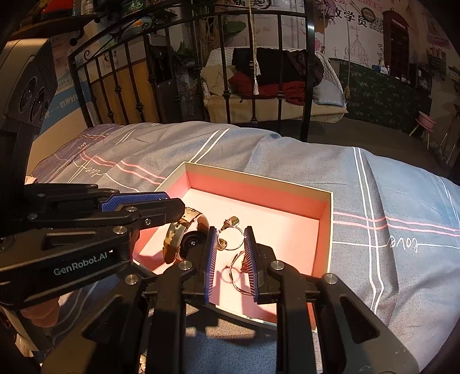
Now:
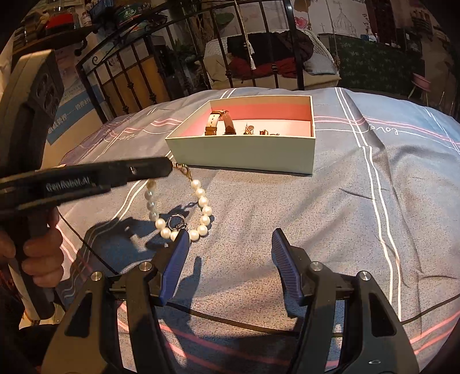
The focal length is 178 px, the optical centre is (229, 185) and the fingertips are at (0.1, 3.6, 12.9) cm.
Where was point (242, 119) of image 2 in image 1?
[226, 197]
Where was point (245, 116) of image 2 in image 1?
[231, 194]
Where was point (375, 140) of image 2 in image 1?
[390, 267]
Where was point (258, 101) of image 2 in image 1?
[253, 182]
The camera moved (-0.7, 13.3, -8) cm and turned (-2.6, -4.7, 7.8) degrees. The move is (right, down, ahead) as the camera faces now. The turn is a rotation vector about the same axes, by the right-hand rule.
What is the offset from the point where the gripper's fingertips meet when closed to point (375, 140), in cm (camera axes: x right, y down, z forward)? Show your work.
Match in image 1: (390, 267)
Lens distortion: too large to triangulate
Depth ~ 19.0 cm
Right of the camera ~ 21.6 cm
Down from the camera ~ -6.7 cm
From the fingertips = (right, down, depth) - fingertips = (21.6, -6.7, 19.0) - (0.1, 3.6, 12.9) = (21.5, -10.3, 6.1) cm
Between the fingers? no
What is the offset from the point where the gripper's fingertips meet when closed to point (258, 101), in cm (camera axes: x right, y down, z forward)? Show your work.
Match in image 1: (253, 182)
Lens distortion: too large to triangulate
Depth ~ 29.3 cm
Right of the camera ~ 5.3 cm
Down from the camera ~ -15.2 cm
From the fingertips = (right, down, depth) - fingertips = (5.3, -15.2, 29.3) - (0.1, 3.6, 12.9) = (5.2, -18.8, 16.4) cm
Between the fingers? no
